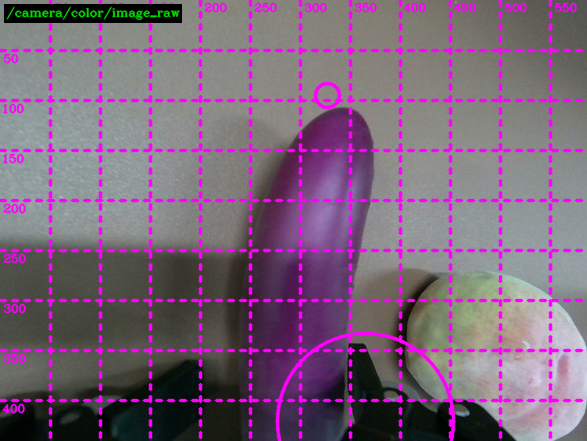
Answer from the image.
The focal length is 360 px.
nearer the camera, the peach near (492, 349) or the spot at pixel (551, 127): peach near (492, 349)
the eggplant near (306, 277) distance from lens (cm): 12
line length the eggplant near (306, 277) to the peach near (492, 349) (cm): 9
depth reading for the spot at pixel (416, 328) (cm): 17
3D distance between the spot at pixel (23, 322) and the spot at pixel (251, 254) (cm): 7
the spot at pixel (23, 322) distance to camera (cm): 11
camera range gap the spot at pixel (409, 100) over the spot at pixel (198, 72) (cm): 5
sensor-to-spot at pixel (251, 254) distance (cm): 13
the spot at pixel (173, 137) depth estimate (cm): 13
